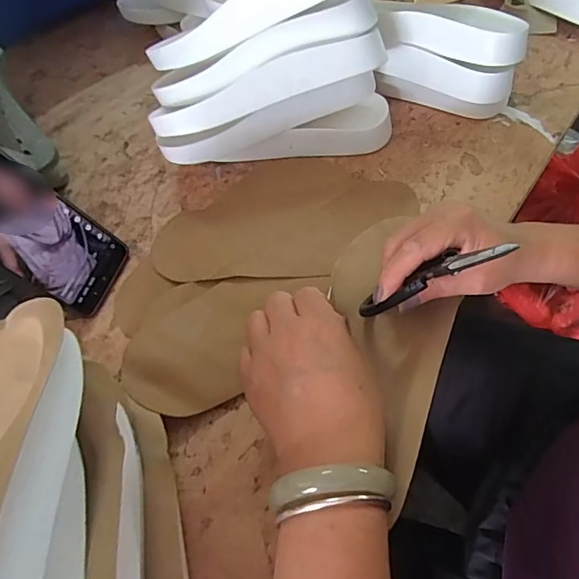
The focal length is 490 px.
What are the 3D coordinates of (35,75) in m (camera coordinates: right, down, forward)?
(-0.338, -0.295, 0.694)

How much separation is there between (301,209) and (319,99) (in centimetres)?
10.8

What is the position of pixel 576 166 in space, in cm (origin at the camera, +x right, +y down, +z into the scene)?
(65.2, -27.7, 99.7)

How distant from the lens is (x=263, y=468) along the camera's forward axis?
374 mm

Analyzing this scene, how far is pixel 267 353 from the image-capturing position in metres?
0.313

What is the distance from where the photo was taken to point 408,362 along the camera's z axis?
14.01 inches

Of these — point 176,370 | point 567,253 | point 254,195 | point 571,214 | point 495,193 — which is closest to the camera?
point 567,253

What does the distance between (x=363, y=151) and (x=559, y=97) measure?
0.783 ft

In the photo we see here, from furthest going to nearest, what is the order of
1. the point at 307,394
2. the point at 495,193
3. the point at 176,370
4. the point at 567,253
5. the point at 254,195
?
the point at 254,195 → the point at 495,193 → the point at 176,370 → the point at 567,253 → the point at 307,394

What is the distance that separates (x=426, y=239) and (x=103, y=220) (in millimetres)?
350

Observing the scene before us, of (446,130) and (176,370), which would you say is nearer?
(176,370)

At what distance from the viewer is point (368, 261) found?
1.310 feet

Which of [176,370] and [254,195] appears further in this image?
[254,195]

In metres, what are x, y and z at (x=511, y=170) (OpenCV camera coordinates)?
(0.228, -0.122, 0.460)

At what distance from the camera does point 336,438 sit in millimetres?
280

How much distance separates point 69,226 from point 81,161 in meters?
0.170

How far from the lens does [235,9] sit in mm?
417

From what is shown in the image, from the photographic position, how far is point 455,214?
0.326 meters

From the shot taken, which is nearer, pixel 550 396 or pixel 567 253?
pixel 567 253

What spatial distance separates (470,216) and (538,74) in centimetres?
33.4

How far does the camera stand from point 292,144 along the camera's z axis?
0.504 metres

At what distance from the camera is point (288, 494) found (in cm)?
27.0

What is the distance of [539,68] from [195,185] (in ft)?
1.406
